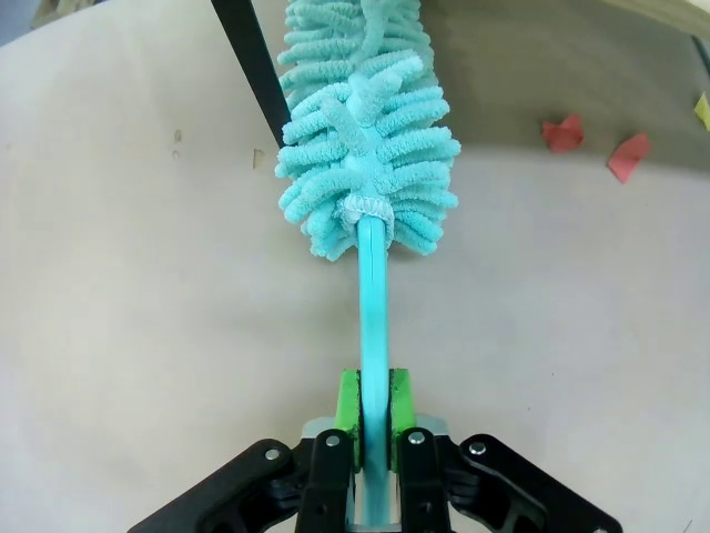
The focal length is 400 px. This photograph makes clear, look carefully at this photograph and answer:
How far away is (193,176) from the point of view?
238mm

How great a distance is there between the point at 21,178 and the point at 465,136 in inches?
14.15

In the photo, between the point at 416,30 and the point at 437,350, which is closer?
the point at 416,30

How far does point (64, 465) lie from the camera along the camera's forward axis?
0.23 meters

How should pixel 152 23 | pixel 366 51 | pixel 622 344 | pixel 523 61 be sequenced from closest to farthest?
pixel 366 51, pixel 622 344, pixel 523 61, pixel 152 23

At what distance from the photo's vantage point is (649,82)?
0.20 m

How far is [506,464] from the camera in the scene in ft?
0.29

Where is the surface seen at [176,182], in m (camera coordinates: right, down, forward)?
(-0.106, -0.061, 0.240)

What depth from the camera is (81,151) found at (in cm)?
25.9

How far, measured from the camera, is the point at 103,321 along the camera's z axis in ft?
0.78

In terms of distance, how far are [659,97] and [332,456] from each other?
300 mm

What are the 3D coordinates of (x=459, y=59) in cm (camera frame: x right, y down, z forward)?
(7.3, -13.7, 22.3)

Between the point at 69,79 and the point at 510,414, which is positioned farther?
the point at 69,79

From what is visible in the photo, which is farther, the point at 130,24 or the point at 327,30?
the point at 130,24

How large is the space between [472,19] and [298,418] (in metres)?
0.27

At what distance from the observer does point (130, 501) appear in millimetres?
219

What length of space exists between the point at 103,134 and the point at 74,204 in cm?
5.7

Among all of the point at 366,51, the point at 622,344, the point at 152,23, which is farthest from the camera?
the point at 152,23

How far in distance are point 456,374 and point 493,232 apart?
0.08 m

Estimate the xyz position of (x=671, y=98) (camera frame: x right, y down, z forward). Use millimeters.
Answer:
(233, -127, 197)

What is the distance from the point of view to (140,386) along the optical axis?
22.7 centimetres

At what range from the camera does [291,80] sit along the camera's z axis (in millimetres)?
143

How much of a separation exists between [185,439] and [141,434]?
35 millimetres
